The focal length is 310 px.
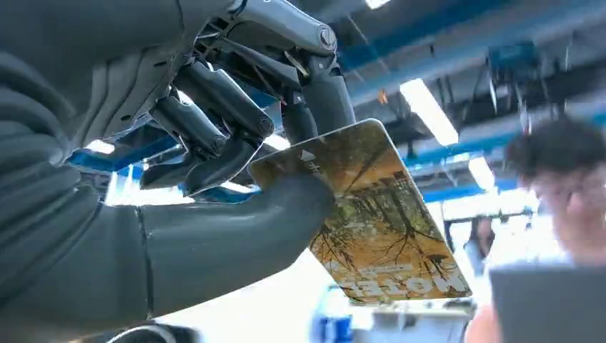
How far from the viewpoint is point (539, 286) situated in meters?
0.26

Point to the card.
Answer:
(372, 215)

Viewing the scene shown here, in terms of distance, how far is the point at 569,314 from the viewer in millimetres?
250

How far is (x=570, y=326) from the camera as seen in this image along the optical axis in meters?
0.25

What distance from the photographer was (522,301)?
0.27 meters
